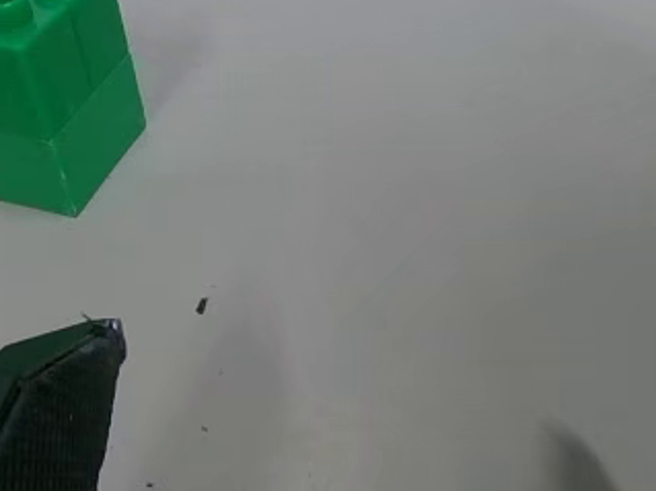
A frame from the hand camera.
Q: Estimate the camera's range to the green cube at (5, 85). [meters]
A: 0.147 meters.
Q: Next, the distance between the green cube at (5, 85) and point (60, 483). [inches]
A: 3.6 inches.
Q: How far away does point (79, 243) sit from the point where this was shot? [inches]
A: 6.3 inches.
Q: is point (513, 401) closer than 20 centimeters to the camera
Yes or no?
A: Yes.
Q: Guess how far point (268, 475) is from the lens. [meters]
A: 0.119 meters.
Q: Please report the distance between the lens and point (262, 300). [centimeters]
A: 14.4 centimeters.
